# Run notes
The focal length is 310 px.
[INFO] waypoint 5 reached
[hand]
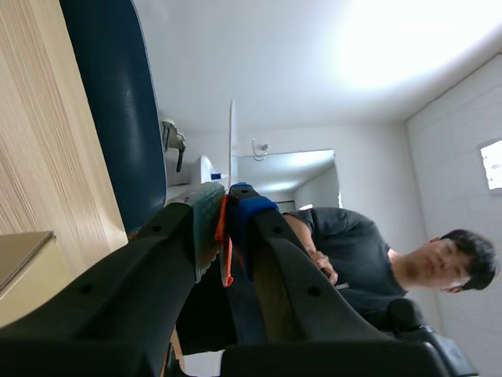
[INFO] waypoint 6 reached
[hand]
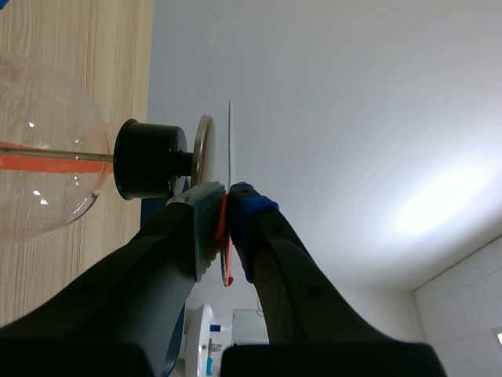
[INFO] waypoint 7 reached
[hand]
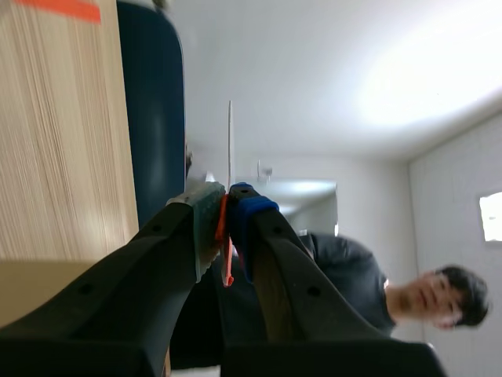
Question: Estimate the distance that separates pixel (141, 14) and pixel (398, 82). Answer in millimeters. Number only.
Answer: 1539

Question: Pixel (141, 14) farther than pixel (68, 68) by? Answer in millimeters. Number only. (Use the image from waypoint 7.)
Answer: 158

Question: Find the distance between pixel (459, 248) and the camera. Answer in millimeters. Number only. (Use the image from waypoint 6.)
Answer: 2069

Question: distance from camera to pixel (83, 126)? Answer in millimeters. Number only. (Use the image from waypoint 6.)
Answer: 127

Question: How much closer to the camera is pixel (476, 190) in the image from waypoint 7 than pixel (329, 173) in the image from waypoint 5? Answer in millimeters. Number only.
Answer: 832

